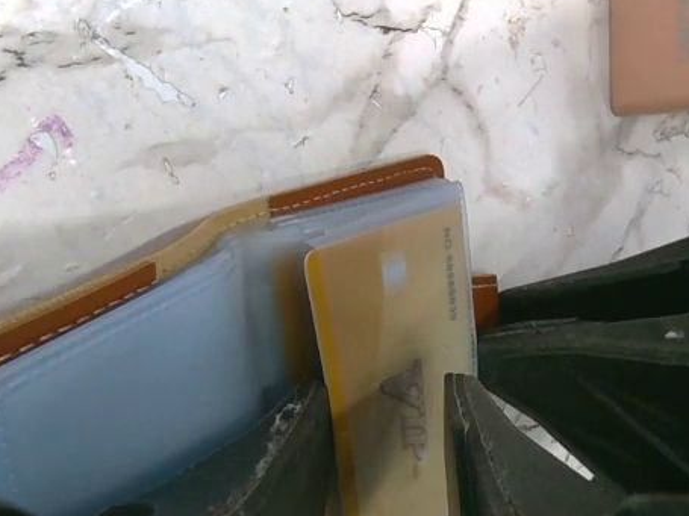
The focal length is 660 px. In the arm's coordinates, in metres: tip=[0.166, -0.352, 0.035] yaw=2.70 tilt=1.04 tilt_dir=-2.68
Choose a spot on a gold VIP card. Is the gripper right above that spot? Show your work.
Gold VIP card: at (388, 279)
Where the gripper would land: (379, 385)
Error right in the picture ~ 0.002 m
Error up in the picture ~ 0.024 m
Picture right, in the arm's axes = (cos(yaw), sin(yaw)) = (cos(2.70), sin(2.70)) = (-0.904, 0.427)
Picture up, in the arm's axes = (-sin(yaw), cos(yaw)) = (-0.427, -0.904)
Move = error right * picture right + error up * picture up = 0.002 * (-0.904, 0.427) + 0.024 * (-0.427, -0.904) = (-0.012, -0.021) m
Target = tip + move = (0.166, -0.352) + (-0.012, -0.021) = (0.154, -0.373) m
Length of the move = sqrt((-0.012)**2 + (-0.021)**2) = 0.024 m
Lined up (within 0.02 m)? 0.024 >= 0.02, so no
